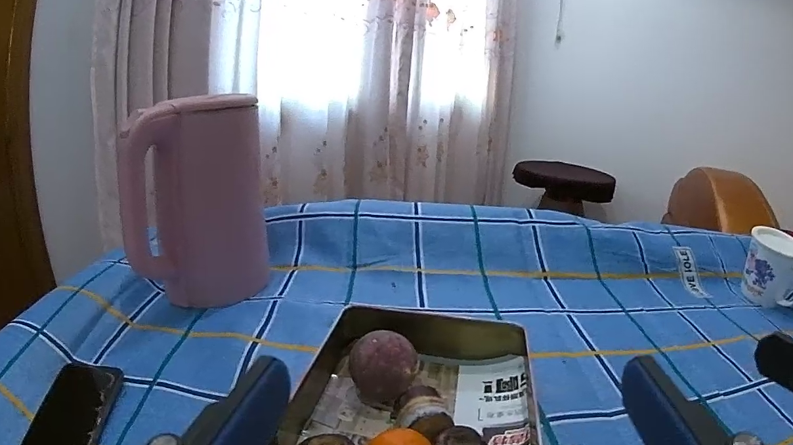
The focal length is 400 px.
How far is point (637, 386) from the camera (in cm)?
9.7
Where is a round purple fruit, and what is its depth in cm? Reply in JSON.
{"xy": [384, 366], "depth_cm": 26.6}
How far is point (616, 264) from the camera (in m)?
0.52
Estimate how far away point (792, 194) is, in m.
1.96
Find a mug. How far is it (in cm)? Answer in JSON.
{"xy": [771, 268], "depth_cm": 43.9}
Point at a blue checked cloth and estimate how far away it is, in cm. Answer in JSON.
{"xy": [597, 295], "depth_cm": 46.5}
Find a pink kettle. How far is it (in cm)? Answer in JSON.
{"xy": [200, 204], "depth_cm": 33.7}
